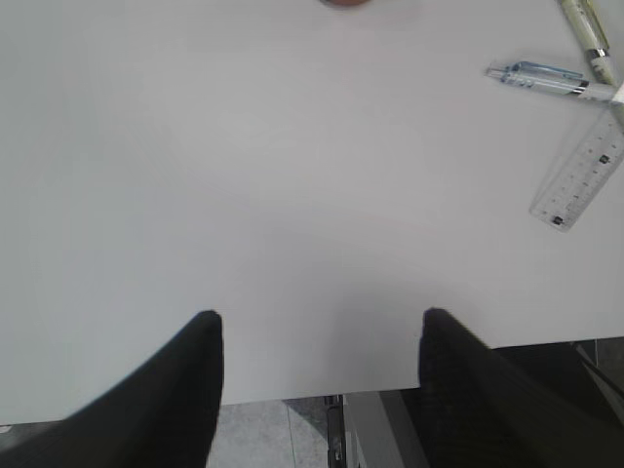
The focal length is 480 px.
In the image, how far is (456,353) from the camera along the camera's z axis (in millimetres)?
94

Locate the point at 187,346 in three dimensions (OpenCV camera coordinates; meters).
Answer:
(-0.025, 0.026, 0.097)

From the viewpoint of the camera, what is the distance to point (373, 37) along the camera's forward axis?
0.333m

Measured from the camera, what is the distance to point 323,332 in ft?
1.153

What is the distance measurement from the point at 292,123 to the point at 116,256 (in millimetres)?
159

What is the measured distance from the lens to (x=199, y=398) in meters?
0.099

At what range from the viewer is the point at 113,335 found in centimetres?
35.4

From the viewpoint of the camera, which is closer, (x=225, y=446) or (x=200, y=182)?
(x=200, y=182)

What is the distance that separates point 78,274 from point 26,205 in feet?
0.199

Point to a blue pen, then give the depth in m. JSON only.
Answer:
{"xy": [546, 79], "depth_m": 0.325}

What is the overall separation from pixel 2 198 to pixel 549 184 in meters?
0.387

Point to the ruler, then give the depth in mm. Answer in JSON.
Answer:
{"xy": [582, 177], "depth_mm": 333}

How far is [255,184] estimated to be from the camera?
342mm

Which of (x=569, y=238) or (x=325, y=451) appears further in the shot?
(x=325, y=451)

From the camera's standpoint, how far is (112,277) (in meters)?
0.349

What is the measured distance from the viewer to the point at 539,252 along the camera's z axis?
0.345 metres

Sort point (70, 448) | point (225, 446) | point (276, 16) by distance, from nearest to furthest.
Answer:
point (70, 448)
point (276, 16)
point (225, 446)

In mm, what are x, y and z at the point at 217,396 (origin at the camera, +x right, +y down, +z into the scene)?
(-22, 42, 114)

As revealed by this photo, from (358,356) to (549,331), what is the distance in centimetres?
13.9
